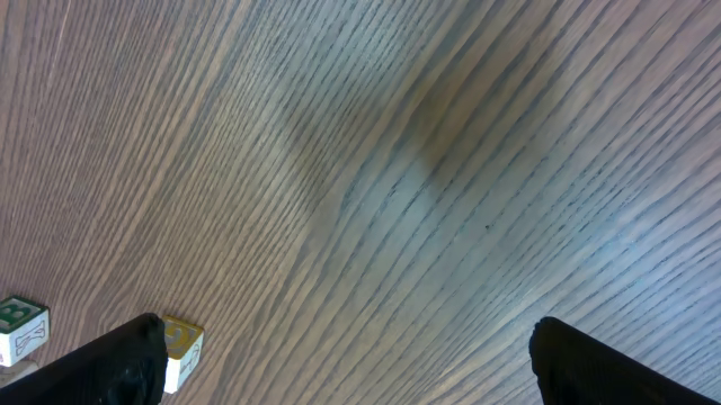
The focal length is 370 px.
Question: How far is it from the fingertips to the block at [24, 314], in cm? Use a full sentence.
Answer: Measured at the fingertips, my distance to the block at [24, 314] is 29.0 centimeters.

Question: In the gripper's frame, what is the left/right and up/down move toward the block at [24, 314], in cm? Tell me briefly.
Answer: Go 23.7 centimeters left and 10.9 centimeters down.

